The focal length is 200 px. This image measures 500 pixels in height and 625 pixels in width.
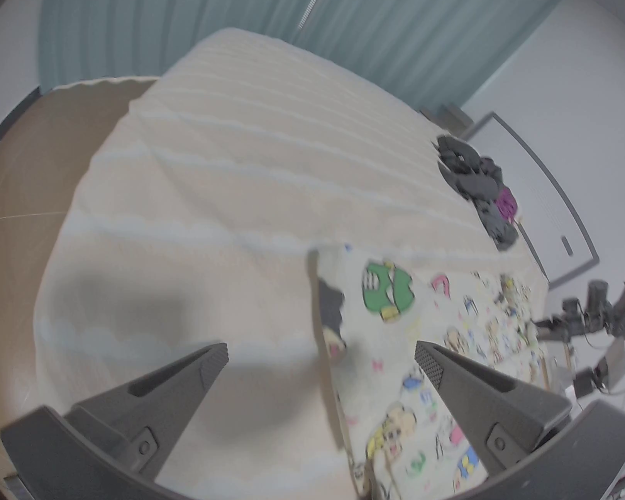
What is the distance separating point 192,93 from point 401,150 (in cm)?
41.4

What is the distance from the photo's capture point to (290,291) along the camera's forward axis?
13.7cm

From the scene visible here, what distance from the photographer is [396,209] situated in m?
0.25

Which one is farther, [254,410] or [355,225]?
[355,225]

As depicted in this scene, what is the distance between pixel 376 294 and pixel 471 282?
0.23 meters

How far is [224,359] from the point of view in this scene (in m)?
0.09

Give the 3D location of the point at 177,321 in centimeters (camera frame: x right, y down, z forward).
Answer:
(-7.6, 4.0, 9.7)

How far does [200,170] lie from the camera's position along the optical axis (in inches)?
6.02

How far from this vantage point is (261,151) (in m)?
0.20

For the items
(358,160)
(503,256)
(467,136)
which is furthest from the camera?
(467,136)

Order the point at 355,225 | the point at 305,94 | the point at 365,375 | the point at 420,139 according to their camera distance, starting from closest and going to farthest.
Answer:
the point at 365,375, the point at 355,225, the point at 305,94, the point at 420,139

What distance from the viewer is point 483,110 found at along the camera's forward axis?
119.9cm

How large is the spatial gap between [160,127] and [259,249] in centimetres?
17.1

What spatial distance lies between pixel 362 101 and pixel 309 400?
26.93 inches

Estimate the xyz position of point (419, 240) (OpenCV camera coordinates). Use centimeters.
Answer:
(13.9, -1.2, 24.1)

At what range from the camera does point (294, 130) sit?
0.24 meters

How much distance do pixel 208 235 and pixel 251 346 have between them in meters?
0.08

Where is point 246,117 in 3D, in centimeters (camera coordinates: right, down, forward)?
(-8.5, -16.6, 21.8)

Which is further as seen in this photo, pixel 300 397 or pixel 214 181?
pixel 214 181

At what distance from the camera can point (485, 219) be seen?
1.508 feet

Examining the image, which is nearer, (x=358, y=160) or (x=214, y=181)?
(x=214, y=181)

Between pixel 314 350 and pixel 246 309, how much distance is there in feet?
0.17

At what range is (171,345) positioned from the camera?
8.9 centimetres
